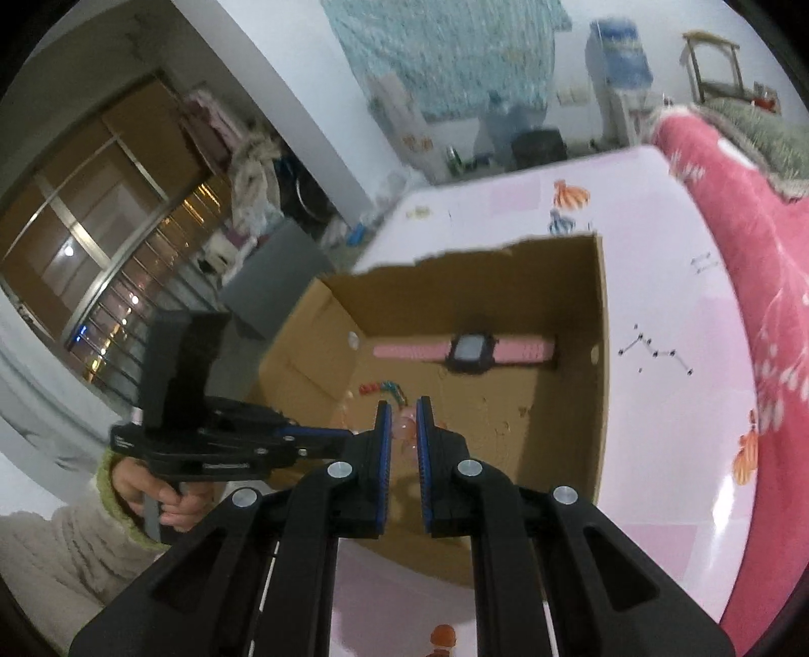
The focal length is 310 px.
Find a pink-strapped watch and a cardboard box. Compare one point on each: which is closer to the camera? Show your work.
Pink-strapped watch: at (473, 352), depth ~ 28.4 cm
Cardboard box: at (537, 423), depth ~ 22.7 cm
Compare the depths: 22.7 < 28.4
Closer: cardboard box
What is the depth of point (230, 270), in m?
1.38
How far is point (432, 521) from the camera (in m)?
0.07
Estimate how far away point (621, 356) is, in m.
0.21
